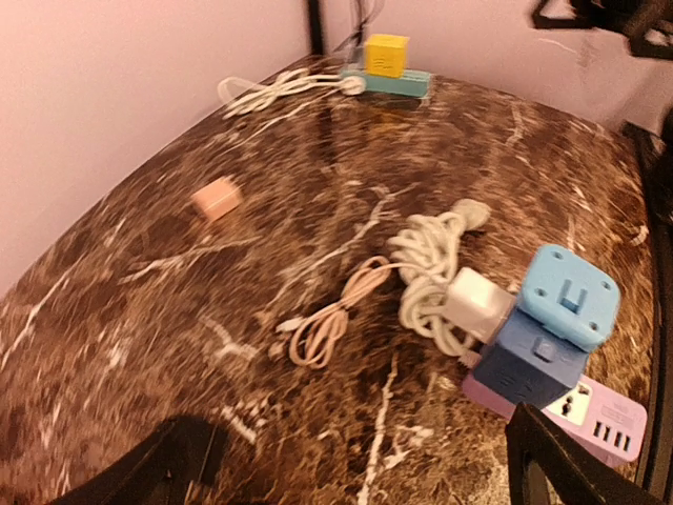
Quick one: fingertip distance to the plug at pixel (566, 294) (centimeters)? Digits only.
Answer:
16.7
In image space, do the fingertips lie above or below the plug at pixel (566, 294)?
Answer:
below
